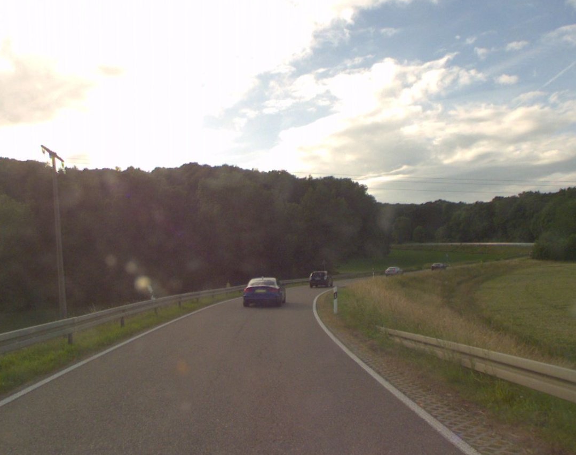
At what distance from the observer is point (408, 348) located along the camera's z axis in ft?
33.6

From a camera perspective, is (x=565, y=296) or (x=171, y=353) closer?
(x=171, y=353)

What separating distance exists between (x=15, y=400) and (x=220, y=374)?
302 cm

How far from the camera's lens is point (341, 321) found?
16049 millimetres

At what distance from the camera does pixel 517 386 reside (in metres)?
6.67

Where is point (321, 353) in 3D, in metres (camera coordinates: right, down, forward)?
(0.57, 2.42, 9.99)

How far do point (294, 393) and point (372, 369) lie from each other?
2.27 metres

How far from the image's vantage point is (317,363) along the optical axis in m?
8.86

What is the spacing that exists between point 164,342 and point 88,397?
532cm

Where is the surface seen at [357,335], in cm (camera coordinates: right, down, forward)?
(165, 268, 1311)

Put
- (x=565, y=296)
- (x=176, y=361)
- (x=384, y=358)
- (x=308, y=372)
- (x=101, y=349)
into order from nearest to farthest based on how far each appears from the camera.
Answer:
(x=308, y=372) → (x=176, y=361) → (x=384, y=358) → (x=101, y=349) → (x=565, y=296)

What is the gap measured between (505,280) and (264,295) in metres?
70.2

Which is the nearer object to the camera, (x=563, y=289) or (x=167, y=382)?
(x=167, y=382)

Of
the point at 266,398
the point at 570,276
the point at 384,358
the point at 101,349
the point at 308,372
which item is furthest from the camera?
the point at 570,276

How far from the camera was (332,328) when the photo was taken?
14754 mm

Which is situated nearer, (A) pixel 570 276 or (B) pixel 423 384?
(B) pixel 423 384

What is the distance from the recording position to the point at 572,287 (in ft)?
220

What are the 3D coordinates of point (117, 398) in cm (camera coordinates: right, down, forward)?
(-217, 211, 612)

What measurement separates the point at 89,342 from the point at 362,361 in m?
5.93

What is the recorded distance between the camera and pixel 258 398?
6261 millimetres

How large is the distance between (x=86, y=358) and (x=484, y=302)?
55863mm

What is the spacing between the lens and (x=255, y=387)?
6886 mm

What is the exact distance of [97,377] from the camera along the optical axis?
7396 mm
